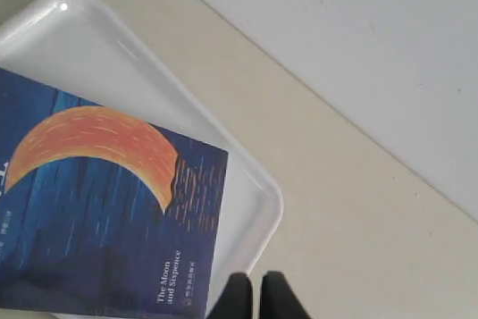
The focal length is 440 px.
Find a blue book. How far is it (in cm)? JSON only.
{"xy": [98, 201], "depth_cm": 31.2}
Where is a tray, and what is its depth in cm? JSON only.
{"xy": [67, 42], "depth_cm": 33.3}
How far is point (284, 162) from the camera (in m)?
0.438
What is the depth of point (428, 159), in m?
0.516
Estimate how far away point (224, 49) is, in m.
0.417
